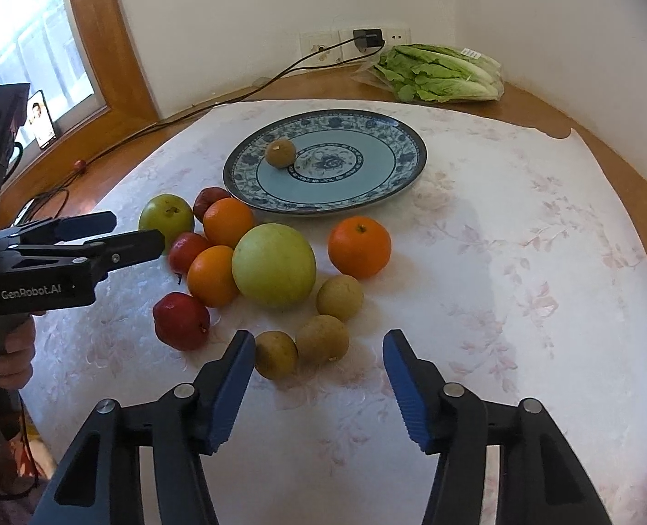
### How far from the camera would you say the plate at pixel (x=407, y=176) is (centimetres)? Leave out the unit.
20.2

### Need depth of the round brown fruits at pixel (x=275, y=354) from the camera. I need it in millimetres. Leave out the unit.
121

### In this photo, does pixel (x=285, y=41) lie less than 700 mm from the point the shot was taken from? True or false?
True.

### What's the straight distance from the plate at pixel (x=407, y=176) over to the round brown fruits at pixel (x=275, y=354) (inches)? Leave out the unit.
6.3

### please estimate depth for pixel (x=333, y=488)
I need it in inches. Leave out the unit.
3.8

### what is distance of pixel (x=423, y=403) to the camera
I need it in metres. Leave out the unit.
0.069

